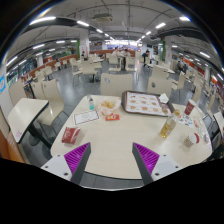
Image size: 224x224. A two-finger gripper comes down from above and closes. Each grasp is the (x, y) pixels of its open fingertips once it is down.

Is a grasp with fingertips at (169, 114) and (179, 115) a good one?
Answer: Yes

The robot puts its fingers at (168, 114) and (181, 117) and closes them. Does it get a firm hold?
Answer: Yes

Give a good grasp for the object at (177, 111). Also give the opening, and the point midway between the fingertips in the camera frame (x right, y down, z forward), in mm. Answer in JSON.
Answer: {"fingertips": [[170, 112], [180, 121]], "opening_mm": 68, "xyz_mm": [286, 23, 323]}

